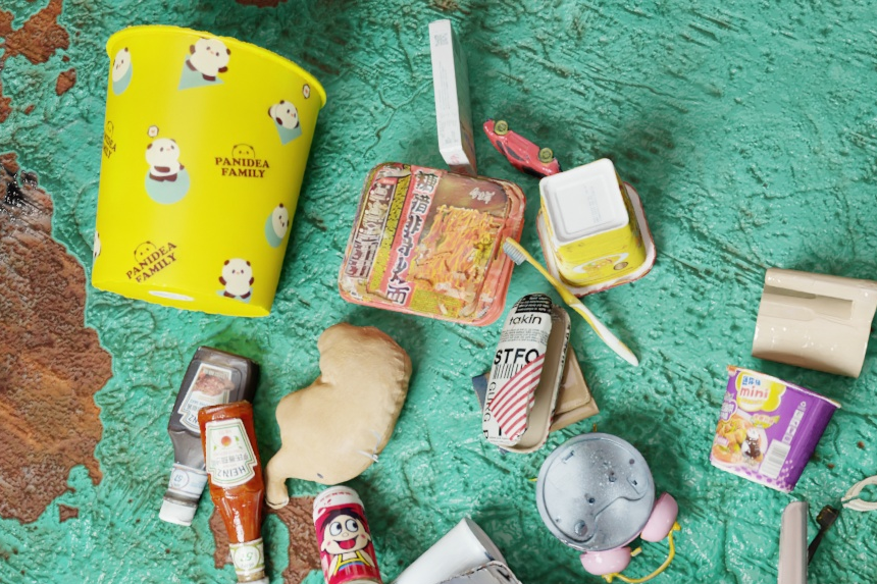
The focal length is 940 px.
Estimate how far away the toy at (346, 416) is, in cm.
99.8
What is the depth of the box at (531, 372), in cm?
95.7
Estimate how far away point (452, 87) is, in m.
1.029
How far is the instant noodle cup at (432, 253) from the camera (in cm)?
101.3
